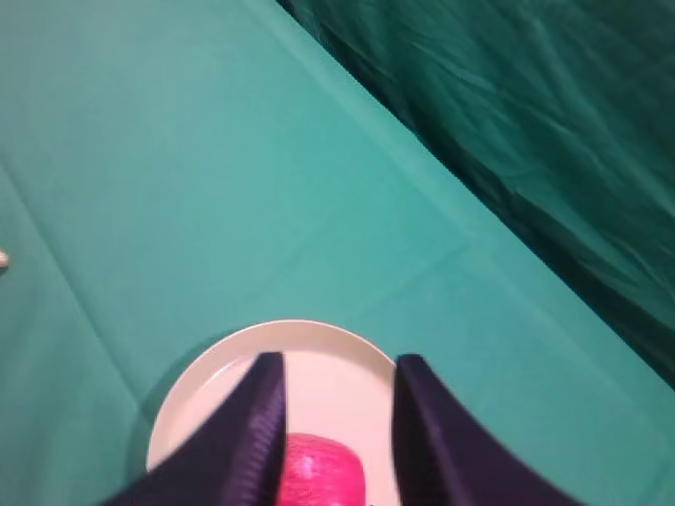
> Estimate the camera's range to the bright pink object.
About 27.3 cm
